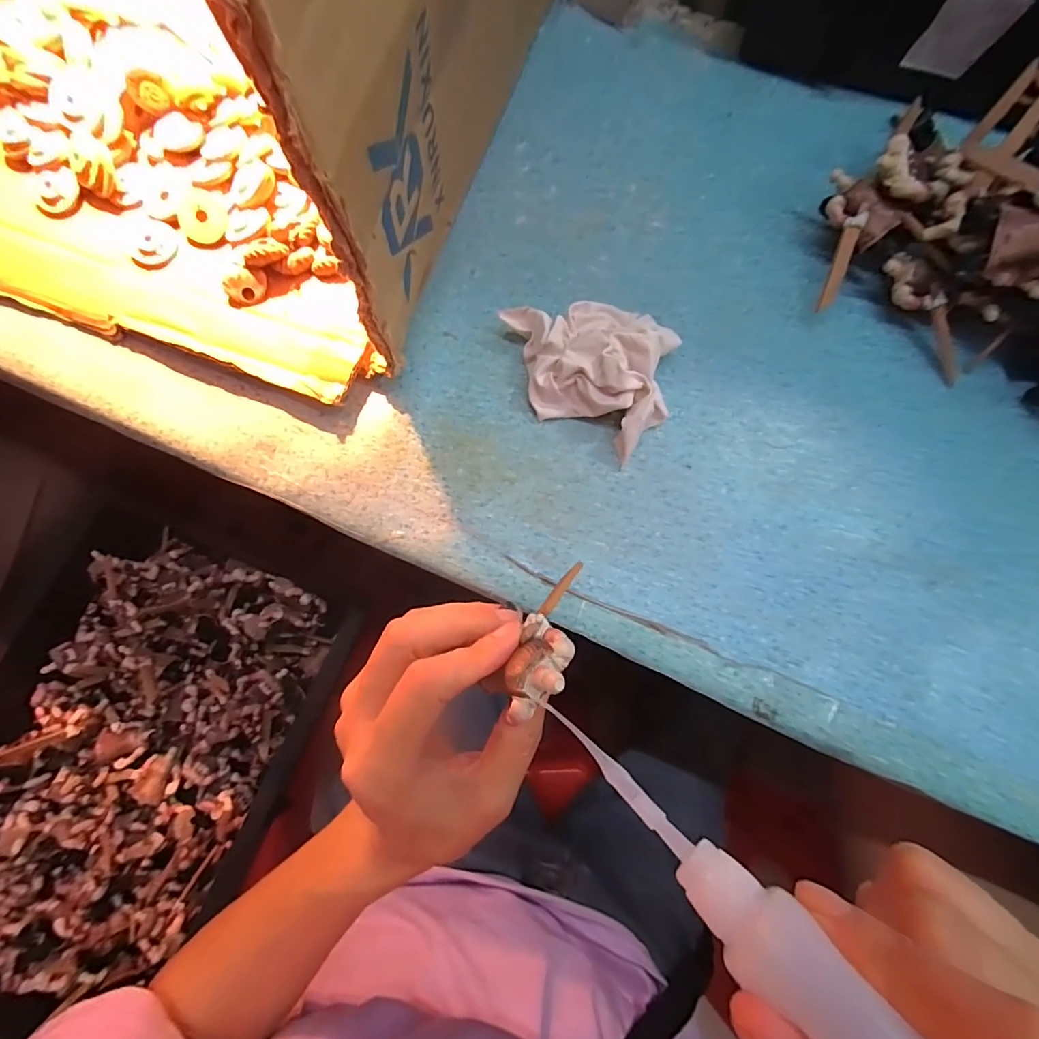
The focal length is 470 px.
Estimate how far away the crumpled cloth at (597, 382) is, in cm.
26.2
